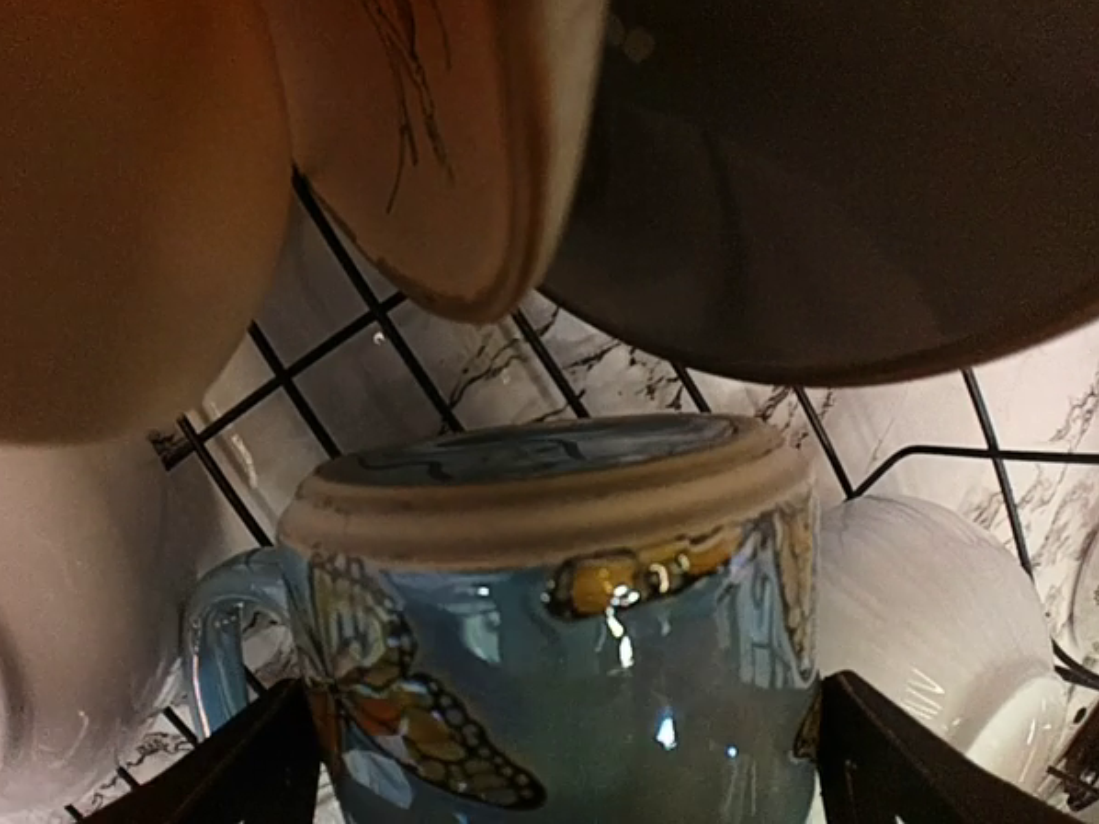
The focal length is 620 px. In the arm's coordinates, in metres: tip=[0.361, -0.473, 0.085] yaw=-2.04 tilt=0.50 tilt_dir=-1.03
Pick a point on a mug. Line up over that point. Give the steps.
Mug: pixel (550, 620)
Spot straight below the gripper: (491, 593)
Offset right in the image ≈ -0.011 m, after correcting for the viewing angle (in raw pixels, the point is right of the landing spot)
Offset up in the image ≈ 0.030 m, after correcting for the viewing angle (in raw pixels, the point is below the landing spot)
Image right, in the arm's axes = (cos(yaw), sin(yaw)) = (cos(-2.04), sin(-2.04)) = (-0.452, -0.892)
Image up, in the arm's axes = (-sin(yaw), cos(yaw)) = (0.892, -0.452)
Move = offset right × image right + offset up × image up = -0.011 × (-0.452, -0.892) + 0.030 × (0.892, -0.452) = (0.032, -0.004) m
Target = tip + move = (0.361, -0.473) + (0.032, -0.004) = (0.393, -0.477) m
Distance to move = √(0.032² + (-0.004)²) = 0.032 m
Lined up before the move (within 0.02 m)? 0.032 ≥ 0.02, so no
